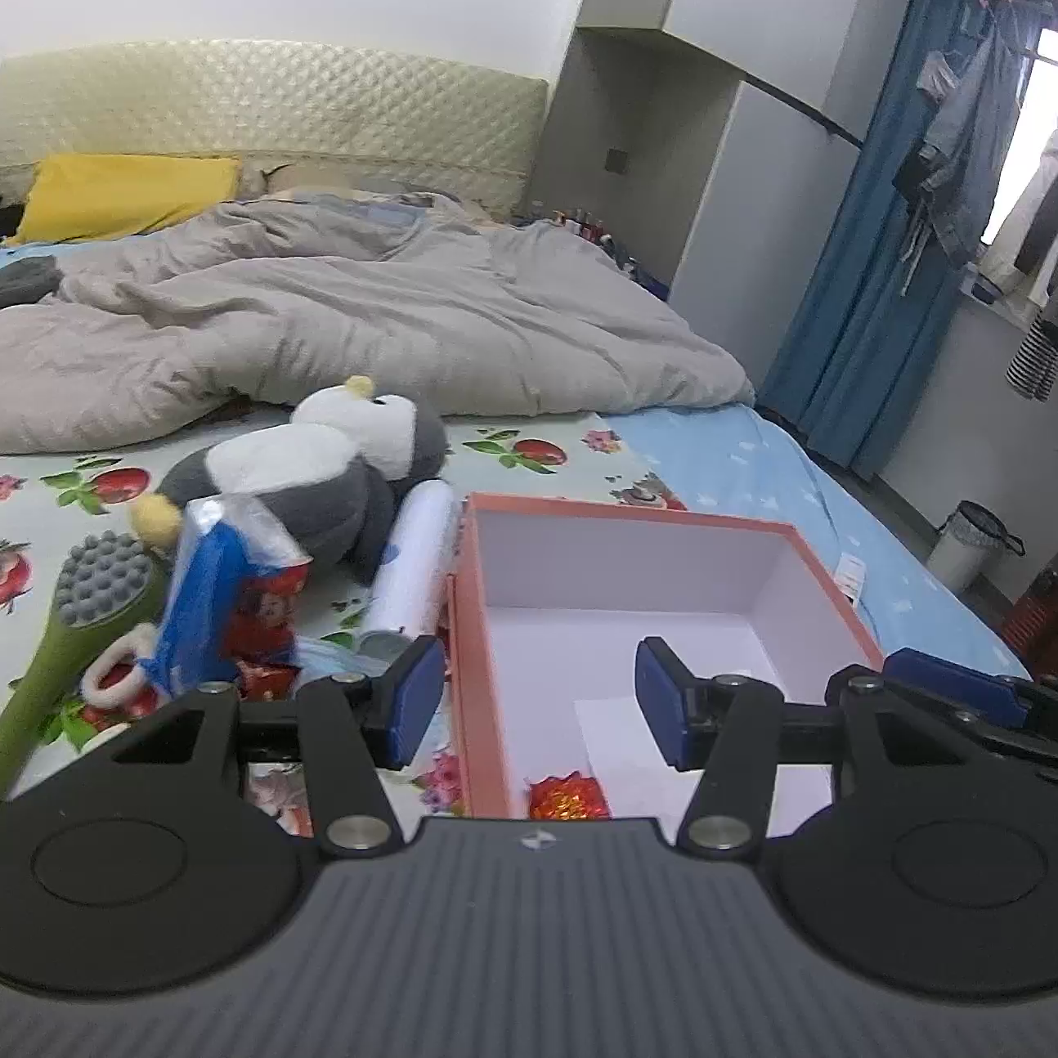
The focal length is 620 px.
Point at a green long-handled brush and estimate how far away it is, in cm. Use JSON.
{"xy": [109, 583], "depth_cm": 38.1}
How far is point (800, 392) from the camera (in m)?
2.440
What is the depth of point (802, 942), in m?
0.041
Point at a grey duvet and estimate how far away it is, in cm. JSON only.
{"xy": [258, 299], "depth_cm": 64.8}
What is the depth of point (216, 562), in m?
0.326
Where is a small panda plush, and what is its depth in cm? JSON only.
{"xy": [331, 472], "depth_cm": 47.2}
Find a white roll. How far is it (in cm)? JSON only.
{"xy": [404, 598], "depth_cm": 45.0}
